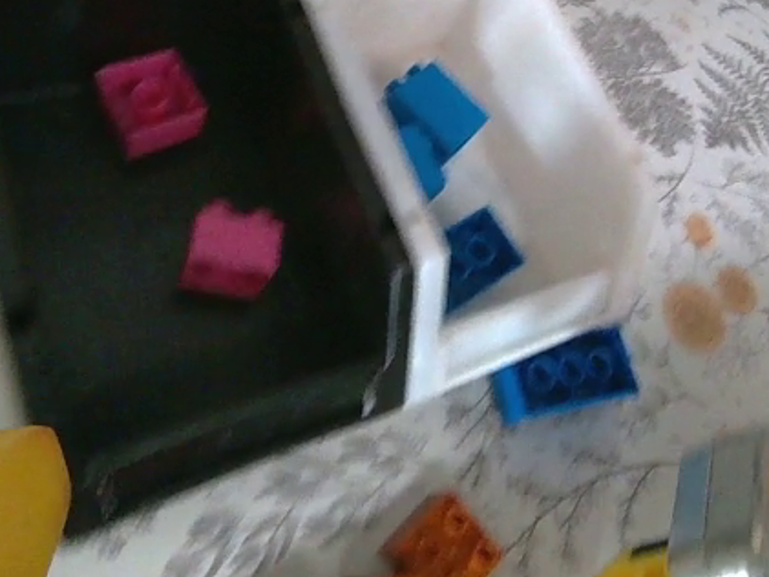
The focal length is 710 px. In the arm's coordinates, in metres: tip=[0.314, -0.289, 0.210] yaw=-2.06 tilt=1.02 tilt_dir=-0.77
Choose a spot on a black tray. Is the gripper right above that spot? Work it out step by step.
Black tray: at (165, 386)
Where the gripper would land: (198, 543)
Gap right in the image ≈ -0.020 m
Gap up in the image ≈ 0.052 m
Image right, in the arm's axes = (cos(yaw), sin(yaw)) = (cos(-2.06), sin(-2.06)) = (-0.470, -0.883)
Image up, in the arm's axes = (-sin(yaw), cos(yaw)) = (0.883, -0.470)
Move = gap right * image right + gap up * image up = -0.020 * (-0.470, -0.883) + 0.052 * (0.883, -0.470) = (0.055, -0.007) m
Goal = tip + move = (0.314, -0.289) + (0.055, -0.007) = (0.369, -0.296) m
Length of the move = sqrt(0.055^2 + (-0.007)^2) = 0.055 m
Lined up (within 0.02 m)? 0.055 >= 0.02, so no
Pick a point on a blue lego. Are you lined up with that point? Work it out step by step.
Blue lego: at (587, 369)
Where the gripper would land: (198, 543)
Gap right in the image ≈ 0.155 m
Gap up in the image ≈ 0.070 m
Image right, in the arm's axes = (cos(yaw), sin(yaw)) = (cos(-2.06), sin(-2.06)) = (-0.470, -0.883)
Image up, in the arm's axes = (-sin(yaw), cos(yaw)) = (0.883, -0.470)
Move = gap right * image right + gap up * image up = 0.155 * (-0.470, -0.883) + 0.070 * (0.883, -0.470) = (-0.011, -0.170) m
Goal = tip + move = (0.314, -0.289) + (-0.011, -0.170) = (0.303, -0.459) m
Length of the move = sqrt((-0.011)^2 + (-0.170)^2) = 0.170 m
Lined up (within 0.02 m)? 0.170 >= 0.02, so no
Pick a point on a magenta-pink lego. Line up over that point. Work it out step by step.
Magenta-pink lego: at (156, 108)
Where the gripper would land: (198, 543)
Gap right in the image ≈ -0.041 m
Gap up in the image ≈ 0.154 m
Image right, in the arm's axes = (cos(yaw), sin(yaw)) = (cos(-2.06), sin(-2.06)) = (-0.470, -0.883)
Image up, in the arm's axes = (-sin(yaw), cos(yaw)) = (0.883, -0.470)
Move = gap right * image right + gap up * image up = -0.041 * (-0.470, -0.883) + 0.154 * (0.883, -0.470) = (0.155, -0.036) m
Goal = tip + move = (0.314, -0.289) + (0.155, -0.036) = (0.469, -0.325) m
Length of the move = sqrt(0.155^2 + (-0.036)^2) = 0.159 m
Lined up already (within 0.02 m)? 0.159 >= 0.02, so no
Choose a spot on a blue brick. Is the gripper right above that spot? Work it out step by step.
Blue brick: at (424, 99)
Where the gripper would land: (198, 543)
Gap right in the image ≈ 0.071 m
Gap up in the image ≈ 0.181 m
Image right, in the arm's axes = (cos(yaw), sin(yaw)) = (cos(-2.06), sin(-2.06)) = (-0.470, -0.883)
Image up, in the arm's axes = (-sin(yaw), cos(yaw)) = (0.883, -0.470)
Move = gap right * image right + gap up * image up = 0.071 * (-0.470, -0.883) + 0.181 * (0.883, -0.470) = (0.126, -0.148) m
Goal = tip + move = (0.314, -0.289) + (0.126, -0.148) = (0.440, -0.437) m
Length of the move = sqrt(0.126^2 + (-0.148)^2) = 0.194 m
Lined up (within 0.02 m)? 0.194 >= 0.02, so no
